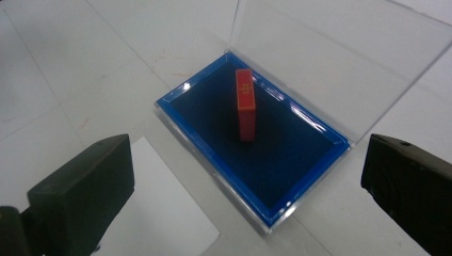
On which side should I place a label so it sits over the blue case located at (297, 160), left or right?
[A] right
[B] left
[A]
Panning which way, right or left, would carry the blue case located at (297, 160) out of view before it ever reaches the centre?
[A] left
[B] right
[A]
